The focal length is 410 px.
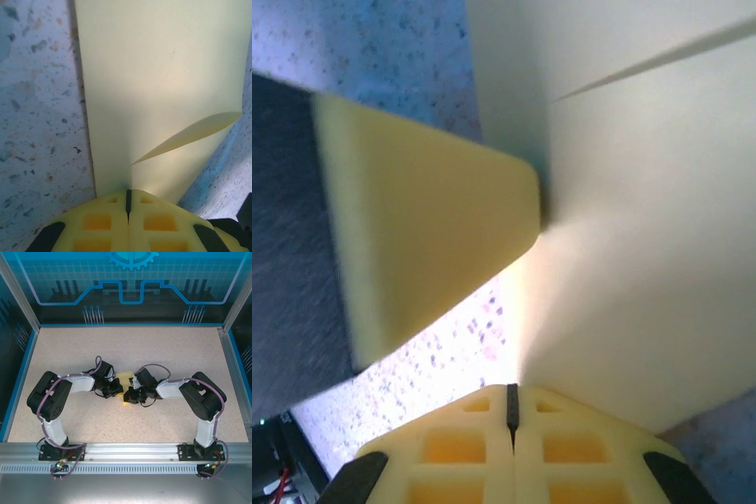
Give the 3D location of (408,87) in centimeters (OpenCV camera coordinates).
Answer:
(-2.3, -4.1, 10.2)

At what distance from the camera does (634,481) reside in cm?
5.5

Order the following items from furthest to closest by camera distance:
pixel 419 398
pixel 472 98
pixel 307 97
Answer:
pixel 419 398 > pixel 472 98 > pixel 307 97

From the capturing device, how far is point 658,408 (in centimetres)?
7.0

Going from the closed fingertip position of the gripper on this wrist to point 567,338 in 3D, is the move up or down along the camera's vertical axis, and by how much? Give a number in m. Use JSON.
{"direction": "up", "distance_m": 0.018}

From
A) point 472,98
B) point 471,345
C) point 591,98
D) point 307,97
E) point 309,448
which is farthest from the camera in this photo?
point 309,448

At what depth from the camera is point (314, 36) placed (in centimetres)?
13.4

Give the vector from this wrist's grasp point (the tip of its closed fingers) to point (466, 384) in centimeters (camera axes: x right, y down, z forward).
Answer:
(-1.3, 0.2, 2.4)

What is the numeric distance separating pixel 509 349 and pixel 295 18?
5.28 inches

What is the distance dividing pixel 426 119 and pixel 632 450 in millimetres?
83

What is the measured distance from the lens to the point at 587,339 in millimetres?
79

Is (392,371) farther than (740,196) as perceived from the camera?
Yes

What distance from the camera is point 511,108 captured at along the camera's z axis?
7.9cm

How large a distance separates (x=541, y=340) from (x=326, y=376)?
47 mm

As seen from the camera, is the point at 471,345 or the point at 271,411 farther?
the point at 471,345

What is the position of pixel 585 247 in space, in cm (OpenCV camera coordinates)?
(1.5, -0.1, 7.4)

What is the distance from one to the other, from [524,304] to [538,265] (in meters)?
0.01

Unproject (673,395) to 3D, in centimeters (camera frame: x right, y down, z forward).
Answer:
(2.8, 2.4, 6.8)

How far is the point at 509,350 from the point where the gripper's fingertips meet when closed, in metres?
0.01

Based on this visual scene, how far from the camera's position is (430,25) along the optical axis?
90mm

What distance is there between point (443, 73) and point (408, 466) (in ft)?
0.25

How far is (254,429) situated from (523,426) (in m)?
0.36

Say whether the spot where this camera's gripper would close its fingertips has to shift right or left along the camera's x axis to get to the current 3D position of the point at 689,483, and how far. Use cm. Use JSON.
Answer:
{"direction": "right", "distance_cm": 2.3}

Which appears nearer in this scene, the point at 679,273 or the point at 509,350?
the point at 679,273

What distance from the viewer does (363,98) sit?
4.72 inches

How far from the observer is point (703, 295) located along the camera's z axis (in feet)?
0.20

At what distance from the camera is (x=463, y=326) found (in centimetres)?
11.0
